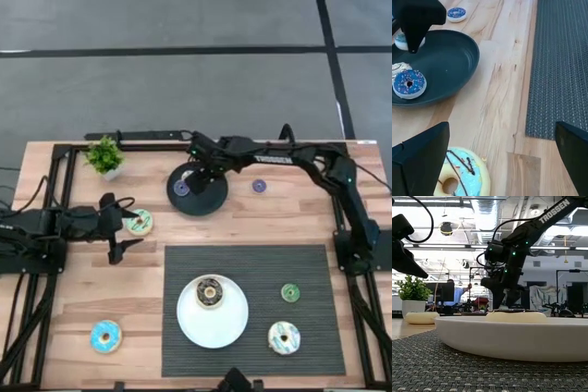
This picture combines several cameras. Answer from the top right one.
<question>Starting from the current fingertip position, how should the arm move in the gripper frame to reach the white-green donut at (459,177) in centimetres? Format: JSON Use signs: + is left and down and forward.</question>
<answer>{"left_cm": 3.8, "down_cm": 7.3, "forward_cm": 3.9}</answer>
